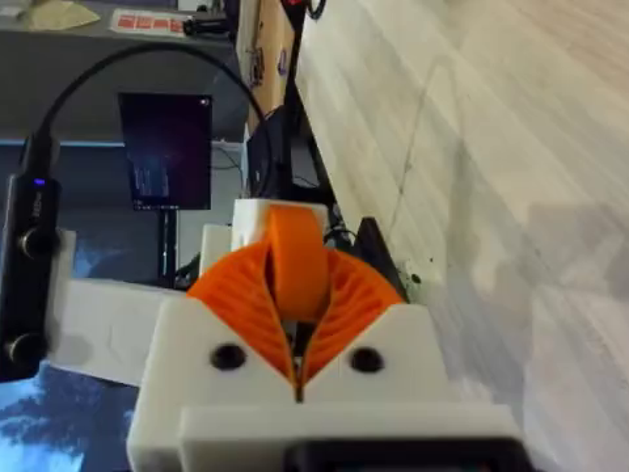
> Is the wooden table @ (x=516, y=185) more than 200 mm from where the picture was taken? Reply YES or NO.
YES
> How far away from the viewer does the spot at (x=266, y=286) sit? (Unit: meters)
0.18 m
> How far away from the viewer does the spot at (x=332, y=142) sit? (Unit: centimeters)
65 cm
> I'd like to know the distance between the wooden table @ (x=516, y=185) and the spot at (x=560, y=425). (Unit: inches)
5 in
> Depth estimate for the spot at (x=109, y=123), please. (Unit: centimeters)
303 cm
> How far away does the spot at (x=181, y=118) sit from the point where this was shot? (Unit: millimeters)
1864 mm
